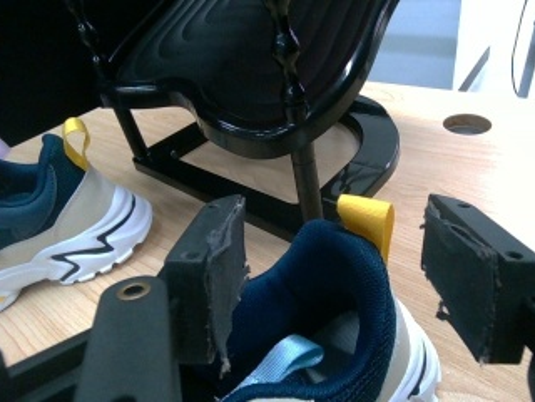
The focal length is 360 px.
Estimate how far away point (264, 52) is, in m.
0.279
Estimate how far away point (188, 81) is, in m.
0.283
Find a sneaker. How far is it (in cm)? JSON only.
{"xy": [47, 221], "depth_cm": 25.7}
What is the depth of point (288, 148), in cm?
22.8
